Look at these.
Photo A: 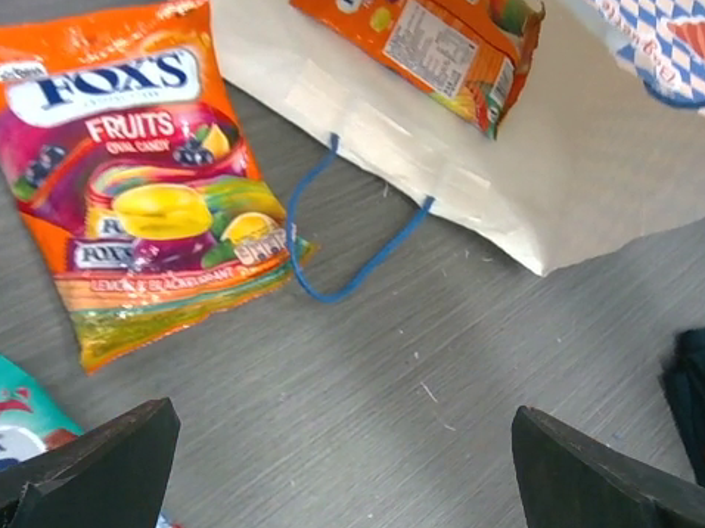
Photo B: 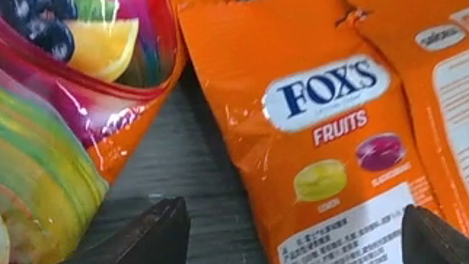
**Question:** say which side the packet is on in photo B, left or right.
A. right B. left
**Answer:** A. right

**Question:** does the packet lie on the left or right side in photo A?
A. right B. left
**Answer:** B. left

